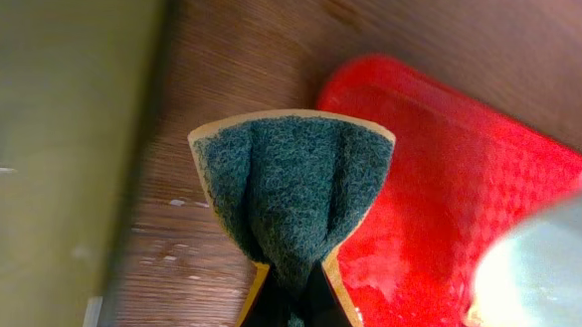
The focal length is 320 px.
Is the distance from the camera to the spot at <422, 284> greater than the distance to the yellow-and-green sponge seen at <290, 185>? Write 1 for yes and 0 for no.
1
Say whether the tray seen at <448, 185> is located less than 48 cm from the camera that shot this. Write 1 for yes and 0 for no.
1
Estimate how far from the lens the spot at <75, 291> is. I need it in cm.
15.2 cm
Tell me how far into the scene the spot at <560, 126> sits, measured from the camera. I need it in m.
0.333 m
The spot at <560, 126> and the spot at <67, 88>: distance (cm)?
43.0 cm
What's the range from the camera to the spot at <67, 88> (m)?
0.146 m
